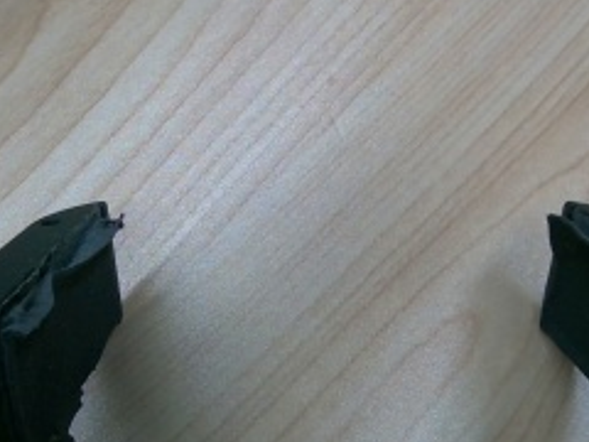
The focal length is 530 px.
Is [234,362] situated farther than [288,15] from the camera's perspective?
No

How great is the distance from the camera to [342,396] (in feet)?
0.305

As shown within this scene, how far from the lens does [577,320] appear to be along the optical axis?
8.2 cm

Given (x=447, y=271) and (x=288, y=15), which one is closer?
(x=447, y=271)

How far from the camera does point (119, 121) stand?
0.120 m

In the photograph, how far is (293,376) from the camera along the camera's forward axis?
9.4 centimetres

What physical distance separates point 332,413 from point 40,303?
5.2 cm

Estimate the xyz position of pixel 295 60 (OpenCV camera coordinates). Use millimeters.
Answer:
(0, -38, 128)

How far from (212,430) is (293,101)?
7.2 centimetres

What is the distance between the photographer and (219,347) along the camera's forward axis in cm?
9.7

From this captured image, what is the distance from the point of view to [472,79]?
0.125m

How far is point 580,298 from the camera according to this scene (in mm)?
82

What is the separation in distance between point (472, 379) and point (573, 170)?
0.052 metres

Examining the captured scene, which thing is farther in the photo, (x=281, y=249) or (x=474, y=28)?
(x=474, y=28)

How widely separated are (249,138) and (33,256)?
57 mm

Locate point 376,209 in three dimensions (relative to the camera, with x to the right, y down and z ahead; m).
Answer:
(0.017, -0.002, 0.110)

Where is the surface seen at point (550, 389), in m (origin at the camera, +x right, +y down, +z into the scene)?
(0.046, 0.030, 0.094)

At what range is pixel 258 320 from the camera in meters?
0.099

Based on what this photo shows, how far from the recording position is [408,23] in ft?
0.438

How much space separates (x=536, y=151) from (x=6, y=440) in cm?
11.1

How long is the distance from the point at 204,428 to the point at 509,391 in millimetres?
54
